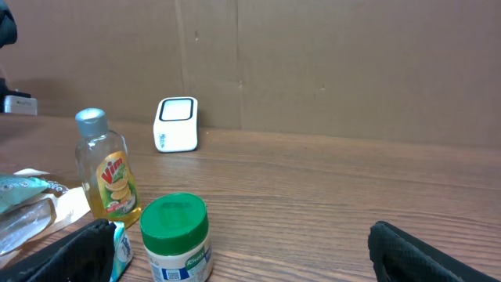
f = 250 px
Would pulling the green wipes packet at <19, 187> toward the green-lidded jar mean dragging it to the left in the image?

no

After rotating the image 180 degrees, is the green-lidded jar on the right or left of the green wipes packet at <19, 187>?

left

